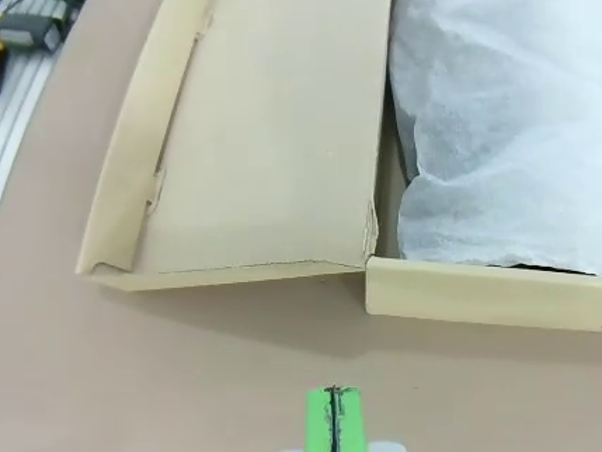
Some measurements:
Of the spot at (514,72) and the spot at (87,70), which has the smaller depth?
Going with the spot at (514,72).
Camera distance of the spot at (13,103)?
Depth: 0.646 meters.
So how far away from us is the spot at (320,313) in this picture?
I'd say 0.348 meters.
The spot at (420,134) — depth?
0.305 meters.
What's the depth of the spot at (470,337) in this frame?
Looks like 0.328 meters.
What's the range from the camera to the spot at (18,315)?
Its depth is about 0.378 meters.
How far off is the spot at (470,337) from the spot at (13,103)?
roughly 0.671 meters
